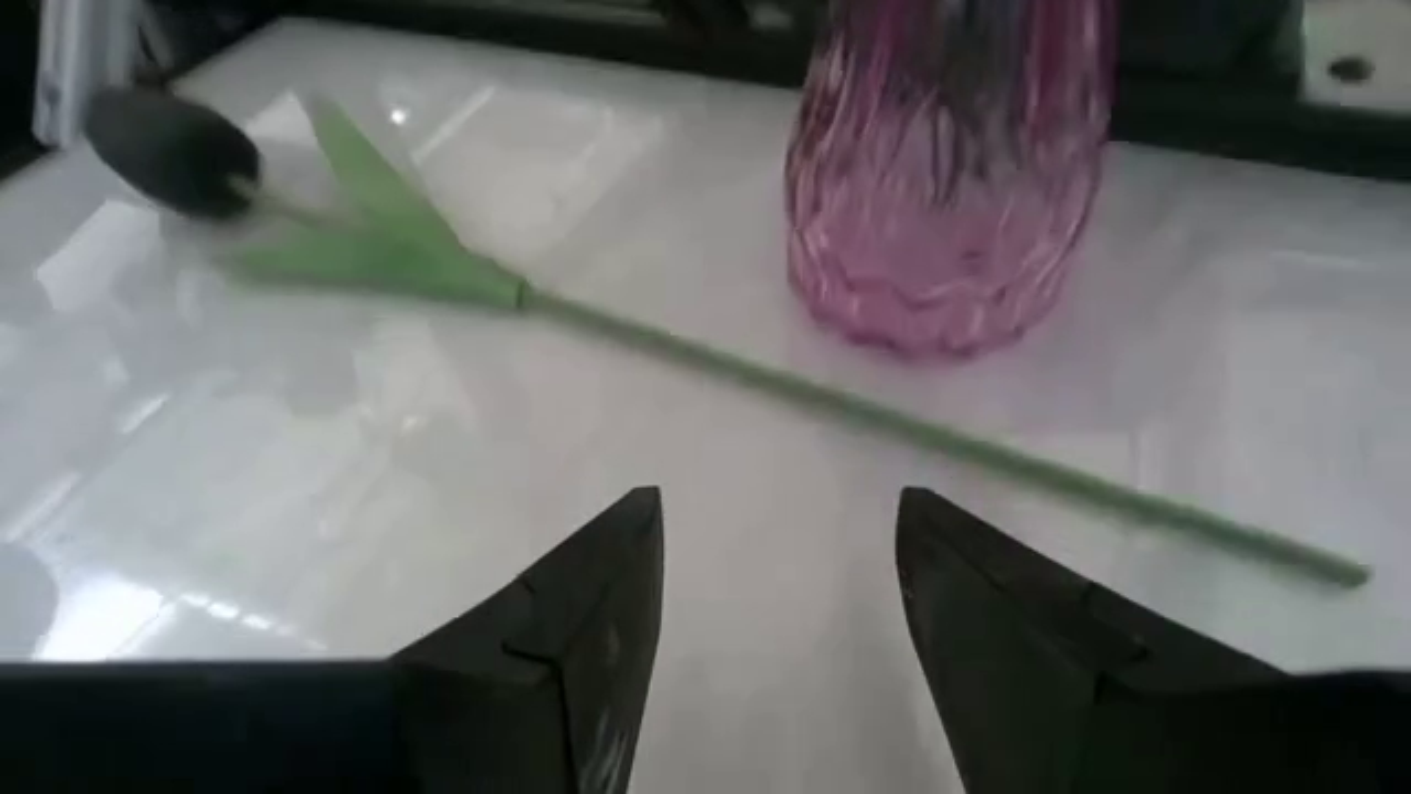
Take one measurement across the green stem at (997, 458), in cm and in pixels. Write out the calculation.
True size ≈ 19.3 cm
Edge pixels: (524, 301), (1365, 580)
Size in the image = √((1365 - 524)² + (580 - 301)²) = 886 px
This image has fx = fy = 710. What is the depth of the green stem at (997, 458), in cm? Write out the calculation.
Distance = focal length · true size / size in the image = 710 · 19.3 / 886 = 15.5 cm
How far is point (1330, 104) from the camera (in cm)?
19.0
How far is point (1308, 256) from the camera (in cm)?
17.8
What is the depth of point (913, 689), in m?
0.122
